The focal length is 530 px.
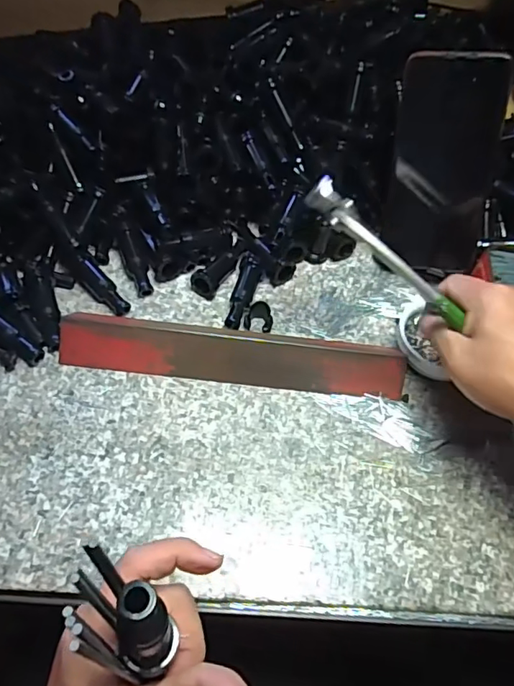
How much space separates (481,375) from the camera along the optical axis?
30.5 cm

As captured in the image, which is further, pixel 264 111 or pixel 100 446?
pixel 264 111

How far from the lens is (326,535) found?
34.3cm

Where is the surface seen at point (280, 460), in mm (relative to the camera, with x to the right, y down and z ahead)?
(16, 83, 371)

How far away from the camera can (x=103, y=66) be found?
0.529 metres

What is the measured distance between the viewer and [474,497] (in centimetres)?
36.7

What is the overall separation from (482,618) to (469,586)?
0.019 metres

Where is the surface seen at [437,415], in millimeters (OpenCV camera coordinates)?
(139, 56, 404)

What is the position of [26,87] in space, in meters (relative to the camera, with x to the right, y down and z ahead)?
(-0.222, -0.247, 0.510)

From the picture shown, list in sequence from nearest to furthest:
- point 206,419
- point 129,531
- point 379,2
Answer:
point 129,531, point 206,419, point 379,2

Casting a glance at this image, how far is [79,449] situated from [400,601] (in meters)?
0.232

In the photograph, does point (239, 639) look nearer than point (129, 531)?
No

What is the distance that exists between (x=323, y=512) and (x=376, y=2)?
50.5 cm

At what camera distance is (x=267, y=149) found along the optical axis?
48.1 centimetres

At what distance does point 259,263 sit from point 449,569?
27.4 cm

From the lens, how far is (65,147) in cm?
46.7

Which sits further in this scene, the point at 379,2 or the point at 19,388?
the point at 379,2

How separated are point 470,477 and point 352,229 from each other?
19.7cm

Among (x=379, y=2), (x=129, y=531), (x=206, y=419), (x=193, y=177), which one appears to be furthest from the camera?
(x=379, y=2)

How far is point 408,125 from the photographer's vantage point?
0.605m

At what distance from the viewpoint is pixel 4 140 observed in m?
0.470

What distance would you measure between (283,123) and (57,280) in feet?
0.808

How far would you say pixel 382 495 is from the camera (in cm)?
36.3
